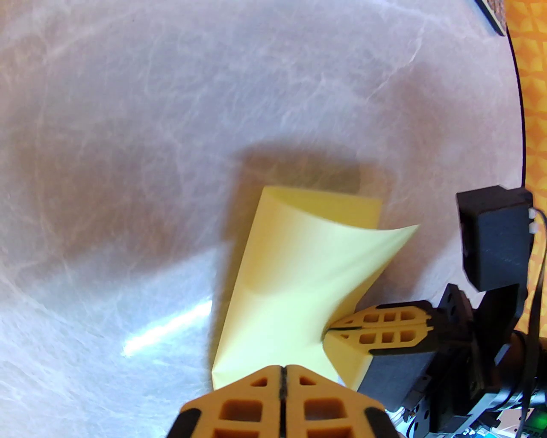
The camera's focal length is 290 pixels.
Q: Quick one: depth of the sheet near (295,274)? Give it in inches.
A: 5.3 in
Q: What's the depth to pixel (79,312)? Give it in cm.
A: 9.9 cm
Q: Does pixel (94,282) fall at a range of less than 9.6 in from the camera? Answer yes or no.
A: Yes
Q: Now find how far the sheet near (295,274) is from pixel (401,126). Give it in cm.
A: 10.9 cm
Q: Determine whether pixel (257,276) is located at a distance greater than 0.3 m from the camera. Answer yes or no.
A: No
